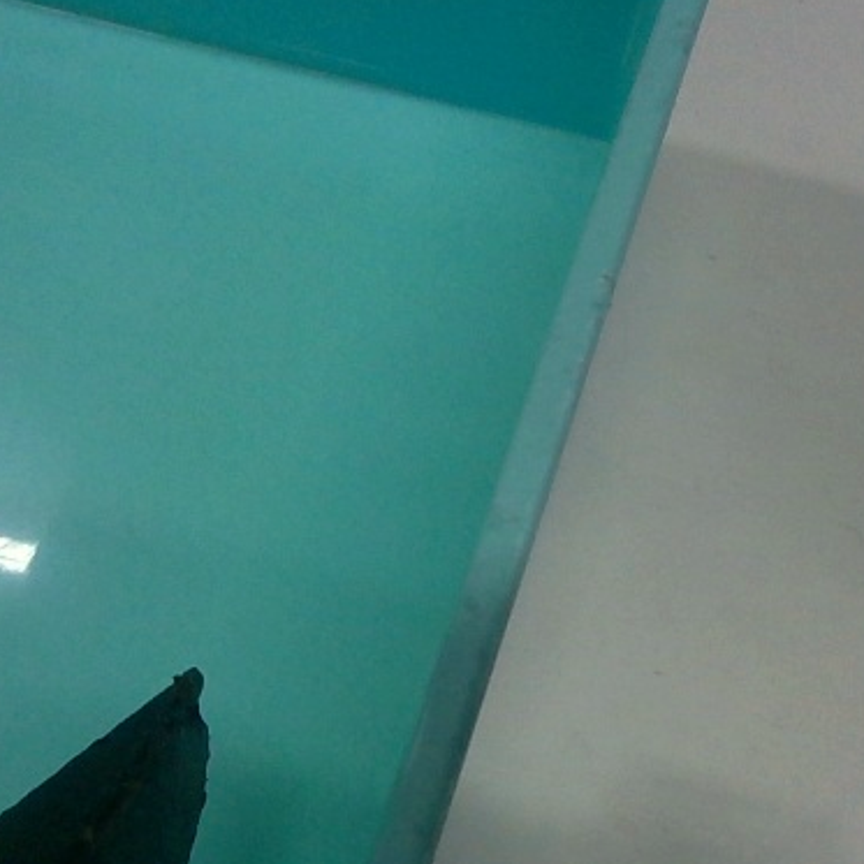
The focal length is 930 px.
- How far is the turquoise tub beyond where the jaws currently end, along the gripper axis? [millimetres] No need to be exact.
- 105 mm.
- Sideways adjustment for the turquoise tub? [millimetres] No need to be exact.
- Left by 75 mm.
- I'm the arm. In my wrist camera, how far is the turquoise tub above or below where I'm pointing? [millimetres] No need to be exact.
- Up by 21 mm.
